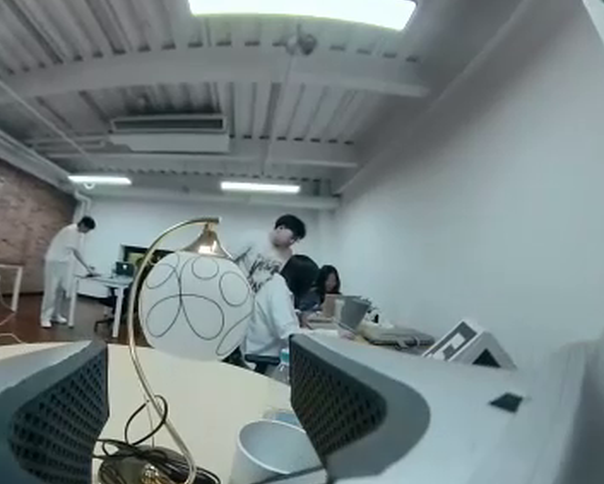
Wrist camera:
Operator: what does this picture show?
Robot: A gripper-camera view of a tabletop with a curved-arm lamp and a cup, with people working at desks in the room behind.
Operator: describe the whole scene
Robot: The view is a wide-angle shot of an office-like room with white walls, a brick section on the left and strip lights on the ceiling. A table up close holds a brass-colored lamp with a round patterned shade, some black cable and a pale cup, with gripper parts at the left and right edges. Behind it, people are gathered around desks with laptops, and one person stands at a separate desk on the left.
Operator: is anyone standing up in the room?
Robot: Yes, a couple of people are on their feet in the background.
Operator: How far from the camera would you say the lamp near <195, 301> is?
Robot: Its depth is about 0.24m.
